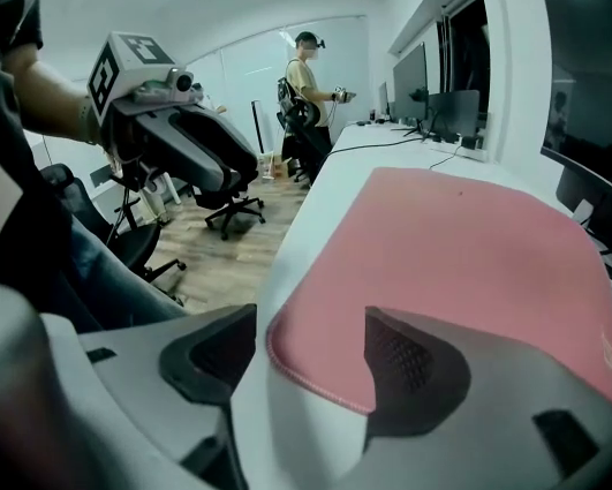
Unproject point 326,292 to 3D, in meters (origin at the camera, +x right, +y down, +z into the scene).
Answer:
(0.018, 0.043, 0.155)

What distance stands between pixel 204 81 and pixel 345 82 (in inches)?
98.05

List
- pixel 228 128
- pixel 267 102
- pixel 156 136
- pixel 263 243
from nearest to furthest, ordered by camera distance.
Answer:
1. pixel 156 136
2. pixel 228 128
3. pixel 263 243
4. pixel 267 102

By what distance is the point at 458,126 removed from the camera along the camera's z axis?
1.717 feet

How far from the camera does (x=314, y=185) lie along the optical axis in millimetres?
346

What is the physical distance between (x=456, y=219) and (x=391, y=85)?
2.886m

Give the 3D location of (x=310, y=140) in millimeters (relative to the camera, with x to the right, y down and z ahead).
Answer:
(22, -527, 780)

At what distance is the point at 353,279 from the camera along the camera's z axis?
161mm

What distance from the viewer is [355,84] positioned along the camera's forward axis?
1850 millimetres

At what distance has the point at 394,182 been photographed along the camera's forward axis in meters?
0.306

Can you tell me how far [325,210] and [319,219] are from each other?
25 mm

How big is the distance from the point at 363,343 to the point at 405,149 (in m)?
0.668

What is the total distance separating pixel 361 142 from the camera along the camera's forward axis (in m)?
0.683

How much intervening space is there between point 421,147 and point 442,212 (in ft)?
1.797

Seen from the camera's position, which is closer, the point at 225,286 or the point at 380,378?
the point at 380,378

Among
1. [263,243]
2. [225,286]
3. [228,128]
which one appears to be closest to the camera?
[228,128]

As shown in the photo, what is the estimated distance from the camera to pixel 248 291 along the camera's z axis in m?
1.127

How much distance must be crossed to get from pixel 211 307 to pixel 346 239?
1160mm

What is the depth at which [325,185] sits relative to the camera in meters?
0.338

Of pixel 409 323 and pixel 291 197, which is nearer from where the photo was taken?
pixel 409 323

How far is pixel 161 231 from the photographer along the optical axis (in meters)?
1.889

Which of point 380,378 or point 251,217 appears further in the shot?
point 251,217

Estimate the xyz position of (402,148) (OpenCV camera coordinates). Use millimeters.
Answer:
(371, -361, 547)
